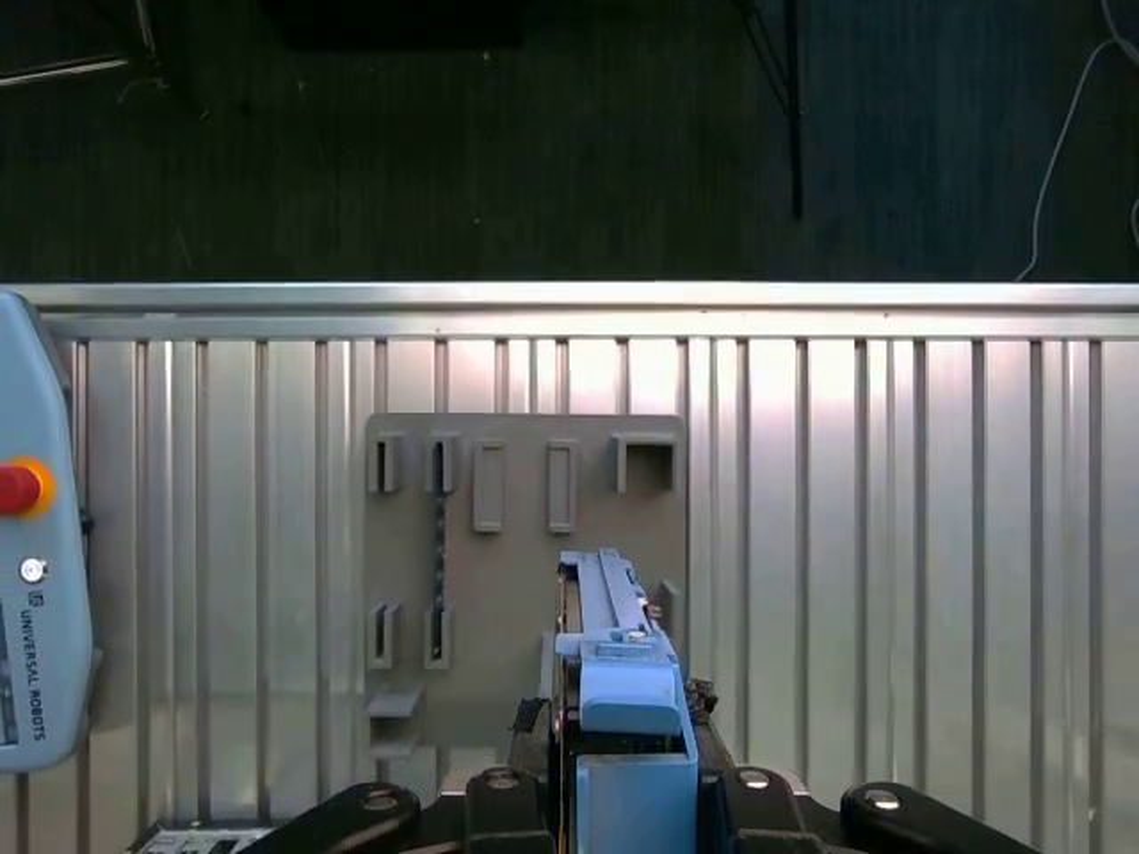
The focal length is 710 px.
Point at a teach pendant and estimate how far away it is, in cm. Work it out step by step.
Location: (27, 607)
Edge pixels: (47, 335), (47, 767)
Size in pixels = 767 - 335 = 432 px
True size ≈ 26.3 cm
Depth = focal length * true size / size in pixels = 710 * 26.3 / 432 = 43.2 cm
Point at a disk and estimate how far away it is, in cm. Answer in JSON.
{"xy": [614, 660], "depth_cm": 13.7}
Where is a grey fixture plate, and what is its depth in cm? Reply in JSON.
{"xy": [518, 500], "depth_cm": 45.2}
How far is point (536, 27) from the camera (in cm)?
127.6
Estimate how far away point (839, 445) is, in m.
0.464
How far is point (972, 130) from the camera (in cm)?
129.8
